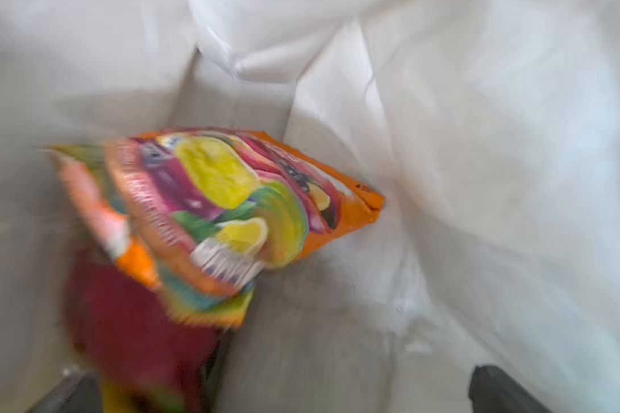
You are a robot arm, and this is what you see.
- In the camera image, is it false that the orange packet @ 231,212 isn't on the pink dragon fruit @ 136,329's left?
A. no
B. yes
- A. no
- Ranked by vertical place in the image, with rank 1 nearest the top edge, which of the pink dragon fruit @ 136,329 or the orange packet @ 231,212 has the higher-numbered rank?
A. the orange packet
B. the pink dragon fruit
- B. the pink dragon fruit
- In the camera view, which side of the pink dragon fruit @ 136,329, left or right, faces toward the gripper?
A. right
B. left
- A. right
